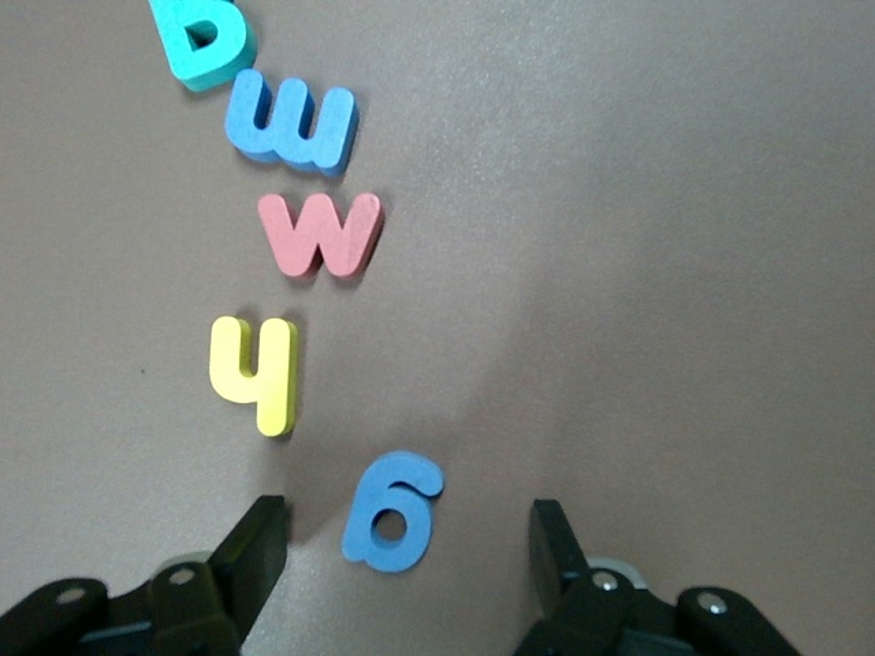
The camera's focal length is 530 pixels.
Quick sanity check: is the blue foam letter near x=399, y=484 closer than 1 cm to the end effector tips?
[a] Yes [b] No
b
